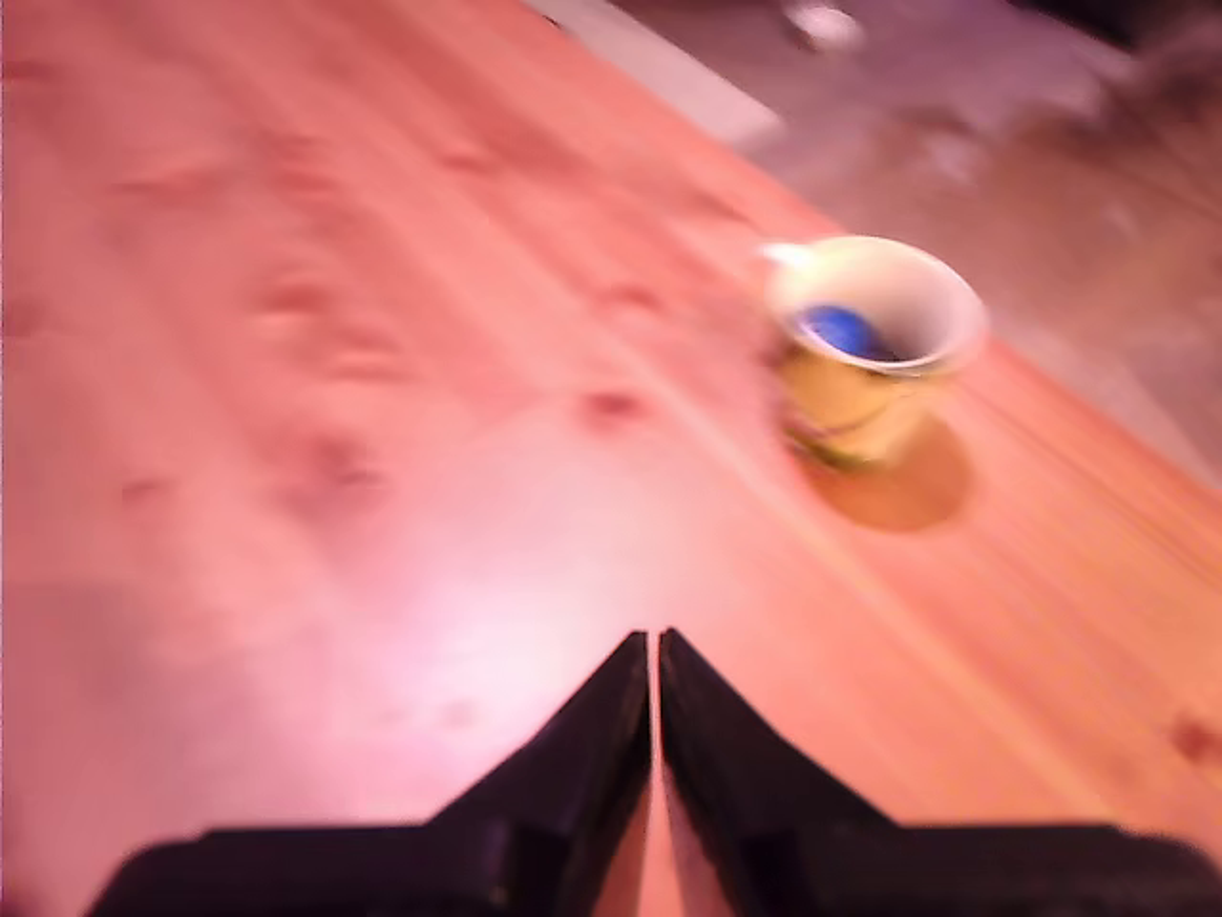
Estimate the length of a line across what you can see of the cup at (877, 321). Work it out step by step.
Actual span ≈ 10.4 cm
Endpoints: (869, 238), (891, 462)
Span in pixels = √((891 - 869)² + (462 - 238)²) = 225 px
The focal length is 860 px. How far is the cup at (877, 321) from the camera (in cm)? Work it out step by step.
Distance from the camera = focal length · actual span / span in pixels = 860 · 10.4 / 225 = 39.8 cm
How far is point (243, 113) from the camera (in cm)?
57.0
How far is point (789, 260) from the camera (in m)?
0.393
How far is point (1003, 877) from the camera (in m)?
0.054
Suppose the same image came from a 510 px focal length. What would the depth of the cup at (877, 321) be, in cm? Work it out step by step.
Distance from the camera = focal length · actual span / span in pixels = 510 · 10.4 / 225 = 23.6 cm
